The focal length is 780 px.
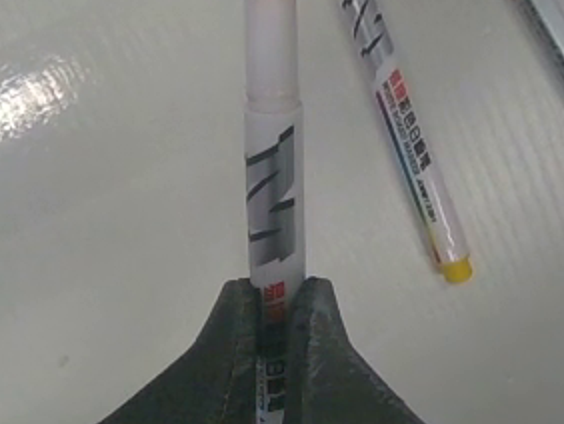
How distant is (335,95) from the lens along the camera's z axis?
0.224m

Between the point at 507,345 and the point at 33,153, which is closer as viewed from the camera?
the point at 33,153

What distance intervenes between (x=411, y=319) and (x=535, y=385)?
0.162 feet

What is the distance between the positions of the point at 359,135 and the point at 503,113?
45 millimetres

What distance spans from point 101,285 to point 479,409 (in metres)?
0.126

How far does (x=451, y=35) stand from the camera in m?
0.224

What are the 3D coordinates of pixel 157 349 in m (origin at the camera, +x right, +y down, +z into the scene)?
(-0.037, 0.040, 0.236)

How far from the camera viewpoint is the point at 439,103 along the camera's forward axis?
228 mm

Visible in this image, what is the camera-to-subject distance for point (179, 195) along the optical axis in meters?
0.226

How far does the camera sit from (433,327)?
0.244 meters

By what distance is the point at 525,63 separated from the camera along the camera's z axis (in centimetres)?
22.8

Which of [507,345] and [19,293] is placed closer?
[19,293]

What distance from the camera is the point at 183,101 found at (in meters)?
0.220

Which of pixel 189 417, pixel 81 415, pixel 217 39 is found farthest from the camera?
pixel 81 415

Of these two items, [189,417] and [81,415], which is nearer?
[189,417]

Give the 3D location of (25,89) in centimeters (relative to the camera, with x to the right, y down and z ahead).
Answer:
(-7.0, -3.4, 21.5)

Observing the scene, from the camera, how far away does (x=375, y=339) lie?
242mm

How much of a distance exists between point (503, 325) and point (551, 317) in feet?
0.053

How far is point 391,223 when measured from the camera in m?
0.235

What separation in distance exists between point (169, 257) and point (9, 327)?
0.163 ft

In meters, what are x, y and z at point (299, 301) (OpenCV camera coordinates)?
(0.003, 0.015, 0.130)

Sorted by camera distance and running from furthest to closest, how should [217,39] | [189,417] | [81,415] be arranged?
[81,415]
[217,39]
[189,417]
